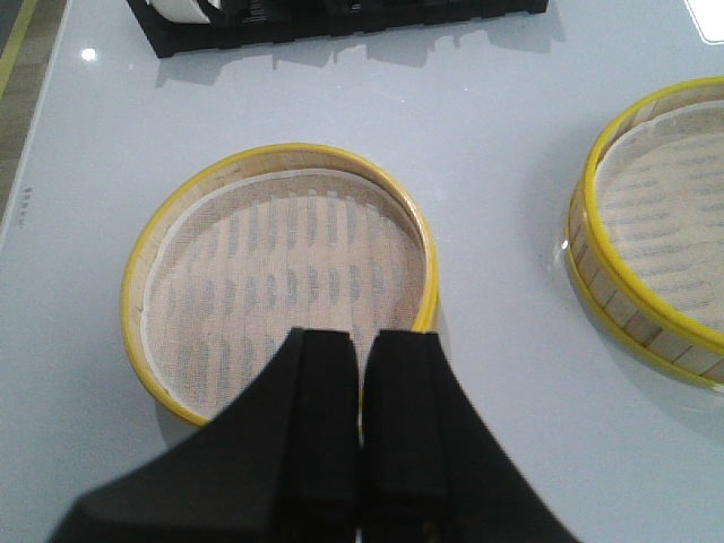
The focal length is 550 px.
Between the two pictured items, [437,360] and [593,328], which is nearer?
[437,360]

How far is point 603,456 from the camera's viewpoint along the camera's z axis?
0.36 m

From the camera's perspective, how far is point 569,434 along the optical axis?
1.209 ft

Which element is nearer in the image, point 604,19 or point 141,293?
point 141,293

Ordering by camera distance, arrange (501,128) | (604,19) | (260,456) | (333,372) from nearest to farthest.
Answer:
(260,456)
(333,372)
(501,128)
(604,19)

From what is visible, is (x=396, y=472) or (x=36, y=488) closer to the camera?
(x=396, y=472)

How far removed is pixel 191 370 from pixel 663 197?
0.36m

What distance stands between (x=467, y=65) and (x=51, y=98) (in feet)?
1.40

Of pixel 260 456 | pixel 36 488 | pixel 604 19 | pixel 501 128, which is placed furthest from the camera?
pixel 604 19

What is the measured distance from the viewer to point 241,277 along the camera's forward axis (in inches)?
17.02

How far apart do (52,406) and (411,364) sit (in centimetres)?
41.1

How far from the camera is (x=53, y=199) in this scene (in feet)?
1.70

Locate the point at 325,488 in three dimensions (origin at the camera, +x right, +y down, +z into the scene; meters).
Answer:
(-0.005, 0.032, 0.073)

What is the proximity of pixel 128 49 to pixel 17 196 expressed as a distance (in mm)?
198

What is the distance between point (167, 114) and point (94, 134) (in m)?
0.07

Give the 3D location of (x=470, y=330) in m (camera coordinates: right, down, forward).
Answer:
(0.080, 0.063, 0.413)

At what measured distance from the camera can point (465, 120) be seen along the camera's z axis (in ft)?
1.66

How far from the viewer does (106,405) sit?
41.7 cm

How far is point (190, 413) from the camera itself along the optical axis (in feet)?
1.13

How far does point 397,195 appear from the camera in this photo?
16.08 inches

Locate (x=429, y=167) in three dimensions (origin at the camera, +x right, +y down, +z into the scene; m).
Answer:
(0.058, -0.069, 0.487)

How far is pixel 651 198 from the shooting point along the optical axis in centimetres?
41.0

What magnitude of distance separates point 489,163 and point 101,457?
379mm
